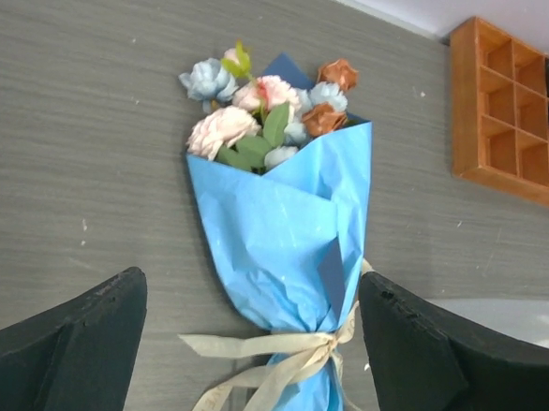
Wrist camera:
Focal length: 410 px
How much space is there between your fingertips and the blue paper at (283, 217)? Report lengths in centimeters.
25.6 cm
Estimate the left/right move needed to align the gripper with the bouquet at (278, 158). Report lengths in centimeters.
Right by 2.5 cm
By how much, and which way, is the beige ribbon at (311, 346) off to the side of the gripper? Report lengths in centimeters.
Right by 5.7 cm
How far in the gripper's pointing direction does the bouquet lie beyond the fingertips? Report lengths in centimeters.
24.3 cm
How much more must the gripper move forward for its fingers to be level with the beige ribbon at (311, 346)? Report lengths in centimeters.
8.6 cm
